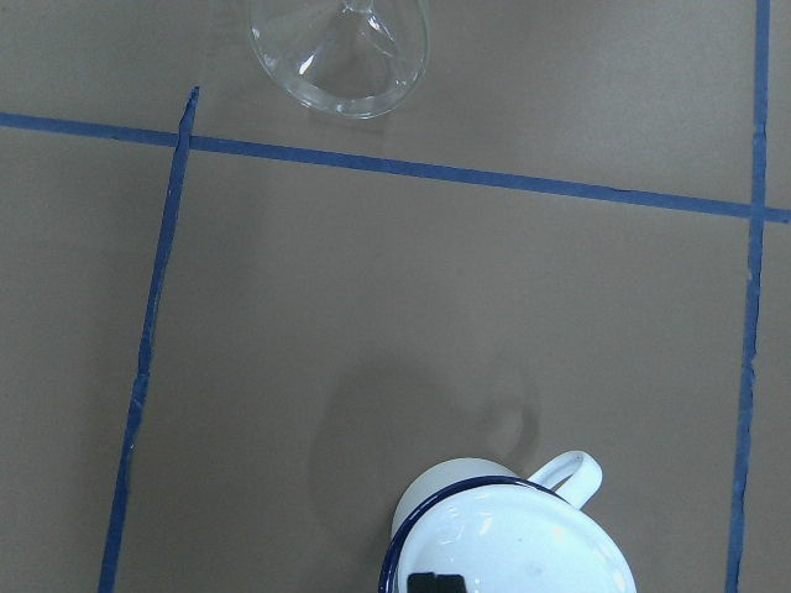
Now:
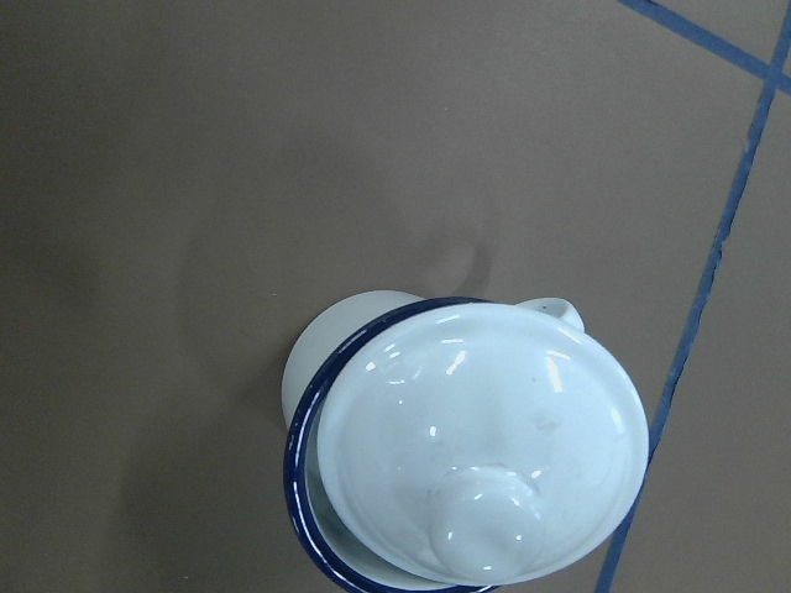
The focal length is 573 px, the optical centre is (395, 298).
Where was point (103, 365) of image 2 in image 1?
[268, 546]
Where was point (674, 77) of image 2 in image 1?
[660, 240]
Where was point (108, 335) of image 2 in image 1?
[268, 524]
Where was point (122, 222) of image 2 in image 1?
[268, 444]
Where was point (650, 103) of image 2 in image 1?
[645, 265]
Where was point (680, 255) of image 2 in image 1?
[711, 380]
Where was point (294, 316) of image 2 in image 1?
[392, 490]
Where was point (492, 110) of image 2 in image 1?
[511, 306]
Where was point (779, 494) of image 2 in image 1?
out of view
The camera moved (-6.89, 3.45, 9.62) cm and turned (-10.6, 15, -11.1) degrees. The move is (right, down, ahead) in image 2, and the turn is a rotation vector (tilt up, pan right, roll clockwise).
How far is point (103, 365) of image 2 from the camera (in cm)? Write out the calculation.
In image 1: (268, 546)
Lens distortion: small
Without the rotation = (268, 546) rotated by (10.6, -15, 11.1) degrees = (71, 403)
Parallax in y = 403 - 365 = 38 px
Pixels from centre = 403 - 298 = 105 px
Depth = (focal length × move down - pixels from centre × move ahead) / parallax = (573 × 3.45 - 105 × 9.62) / 38 = (1976.85 - 1010.1) / 38 = 966.75 / 38 = 25.4 cm
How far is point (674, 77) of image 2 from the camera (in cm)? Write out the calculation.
In image 1: (660, 240)
Lens distortion: small
Without the rotation = (660, 240) rotated by (10.6, -15, 11.1) degrees = (515, 175)
Parallax in x = 515 - 674 = -159 px
Pixels from centre = 515 - 395 = 120 px
Depth = (focal length × move right - pixels from centre × move ahead) / parallax = (573 × (-6.89) - 120 × 9.62) / (-159) = (-3947.97 - 1154.4) / (-159) = -5102.37 / (-159) = 32.1 cm
